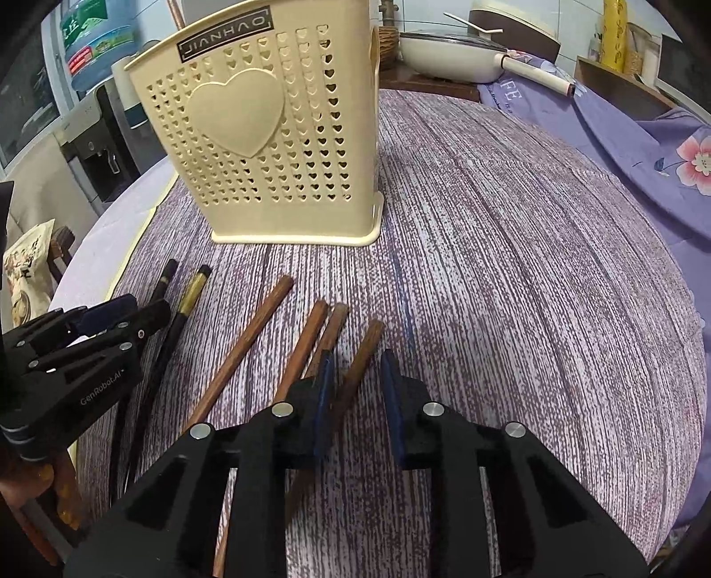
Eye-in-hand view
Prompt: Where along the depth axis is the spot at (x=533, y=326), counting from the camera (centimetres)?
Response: About 13.1 cm.

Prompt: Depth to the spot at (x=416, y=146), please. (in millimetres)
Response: About 260 mm.

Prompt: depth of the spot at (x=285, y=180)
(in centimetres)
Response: About 14.5 cm.

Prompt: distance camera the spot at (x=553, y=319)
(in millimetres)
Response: About 131 mm.

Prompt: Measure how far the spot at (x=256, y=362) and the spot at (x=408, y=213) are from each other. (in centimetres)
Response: About 14.5 cm.

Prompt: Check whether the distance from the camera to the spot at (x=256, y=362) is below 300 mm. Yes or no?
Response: Yes.

